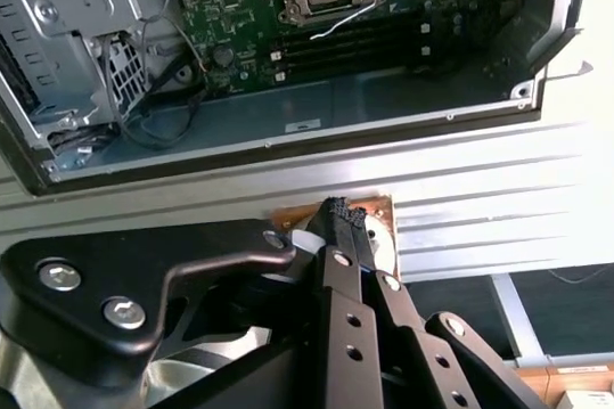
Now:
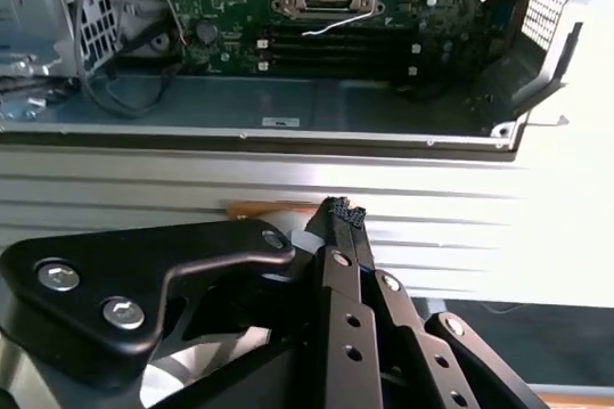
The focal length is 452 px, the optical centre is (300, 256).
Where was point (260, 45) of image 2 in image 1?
[274, 57]
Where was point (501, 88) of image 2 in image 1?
[516, 48]
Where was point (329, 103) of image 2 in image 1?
[348, 98]
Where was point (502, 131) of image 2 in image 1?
[522, 91]
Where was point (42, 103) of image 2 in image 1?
[89, 150]
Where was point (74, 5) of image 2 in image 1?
[102, 57]
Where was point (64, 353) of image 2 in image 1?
on the gripper
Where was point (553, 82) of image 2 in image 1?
[566, 31]
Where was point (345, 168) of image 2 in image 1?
[377, 158]
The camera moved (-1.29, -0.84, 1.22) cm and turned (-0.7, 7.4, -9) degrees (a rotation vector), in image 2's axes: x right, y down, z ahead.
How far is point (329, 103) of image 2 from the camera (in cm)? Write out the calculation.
Match in image 1: (348, 98)
Lens distortion: small
Without the rotation = (348, 98) rotated by (0.7, -7.4, 9) degrees = (314, 98)
Parallax in x = 314 - 329 = -15 px
Pixels from centre = 314 - 300 = 14 px
Depth = (focal length * move right - pixels from centre * move ahead) / parallax = (452 * (-1.29) - 14 * 1.22) / (-15) = (-583.08 - 17.08) / (-15) = -600.16 / (-15) = 40.0 cm
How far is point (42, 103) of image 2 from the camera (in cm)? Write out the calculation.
Match in image 1: (89, 150)
Lens distortion: small
Without the rotation = (89, 150) rotated by (0.7, -7.4, 9) degrees = (34, 98)
Parallax in x = 34 - 42 = -8 px, too small to triangulate
Estimated depth ≈ 37.1 cm
